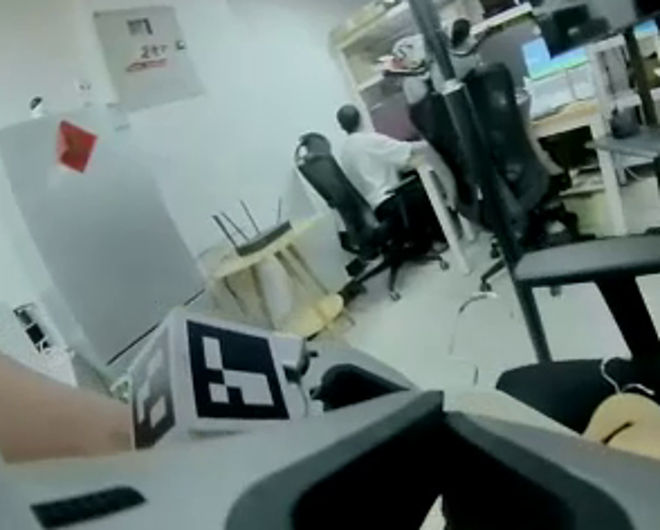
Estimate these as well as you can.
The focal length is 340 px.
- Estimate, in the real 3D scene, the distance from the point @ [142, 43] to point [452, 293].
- 2.15m
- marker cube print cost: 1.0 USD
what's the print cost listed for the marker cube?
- The listed print cost is 1.0 USD.
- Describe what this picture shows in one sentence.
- A tilted wrist-camera view of an office or lab, with a gripper and a black-and-white marker cube up close and a person in a white shirt sitting at a desk in the background.
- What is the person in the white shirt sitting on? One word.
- Chair
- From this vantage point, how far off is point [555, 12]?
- 0.96m
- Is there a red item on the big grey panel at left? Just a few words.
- Yes, a red diamond-shaped one
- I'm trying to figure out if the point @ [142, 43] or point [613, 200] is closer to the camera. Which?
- Point [613, 200]
